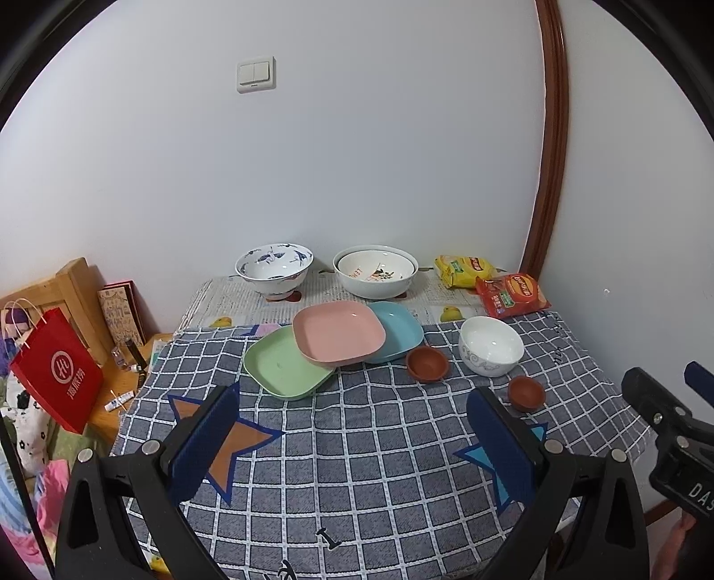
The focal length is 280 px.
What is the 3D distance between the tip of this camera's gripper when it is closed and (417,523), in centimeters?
25.6

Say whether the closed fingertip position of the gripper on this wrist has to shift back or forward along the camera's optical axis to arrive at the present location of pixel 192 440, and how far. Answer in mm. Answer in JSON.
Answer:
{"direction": "back", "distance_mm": 60}

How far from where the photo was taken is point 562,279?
2.127 ft

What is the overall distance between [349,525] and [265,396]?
230mm

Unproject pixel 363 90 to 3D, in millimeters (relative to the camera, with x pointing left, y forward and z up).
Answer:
(-23, 477, 502)

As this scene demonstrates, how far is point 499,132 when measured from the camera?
0.55 m

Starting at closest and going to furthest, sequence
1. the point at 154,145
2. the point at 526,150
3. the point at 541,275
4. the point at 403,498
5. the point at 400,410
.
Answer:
the point at 403,498 → the point at 400,410 → the point at 154,145 → the point at 526,150 → the point at 541,275

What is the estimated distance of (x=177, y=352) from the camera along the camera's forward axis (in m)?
0.45

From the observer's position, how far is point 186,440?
0.225ft

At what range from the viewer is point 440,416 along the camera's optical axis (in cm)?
37.1

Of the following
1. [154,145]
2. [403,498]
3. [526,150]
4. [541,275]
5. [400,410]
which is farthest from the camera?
[541,275]

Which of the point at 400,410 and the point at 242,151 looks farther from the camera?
the point at 242,151

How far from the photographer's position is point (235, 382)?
408 mm

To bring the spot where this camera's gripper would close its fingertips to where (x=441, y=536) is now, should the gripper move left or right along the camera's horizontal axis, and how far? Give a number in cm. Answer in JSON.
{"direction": "right", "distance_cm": 10.4}

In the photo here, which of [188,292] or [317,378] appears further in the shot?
[188,292]

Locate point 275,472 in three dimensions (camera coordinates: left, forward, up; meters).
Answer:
(0.097, 0.294, -0.204)

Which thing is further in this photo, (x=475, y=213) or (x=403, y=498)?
(x=475, y=213)

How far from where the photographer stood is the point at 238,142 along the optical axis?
0.51 m

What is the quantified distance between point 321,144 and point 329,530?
0.71m

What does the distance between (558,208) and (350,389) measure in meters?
0.79

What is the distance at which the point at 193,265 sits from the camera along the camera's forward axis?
67.4 centimetres

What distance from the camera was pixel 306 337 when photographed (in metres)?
0.46

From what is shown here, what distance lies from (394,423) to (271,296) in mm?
377

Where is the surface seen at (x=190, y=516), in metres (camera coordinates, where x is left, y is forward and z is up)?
(0.204, 0.225, -0.258)

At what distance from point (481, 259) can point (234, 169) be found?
26.86 inches

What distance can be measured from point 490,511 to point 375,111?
0.77 m

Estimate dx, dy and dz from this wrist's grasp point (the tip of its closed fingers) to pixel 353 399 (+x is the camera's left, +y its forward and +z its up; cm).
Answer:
(-0.2, 25.7, -9.5)
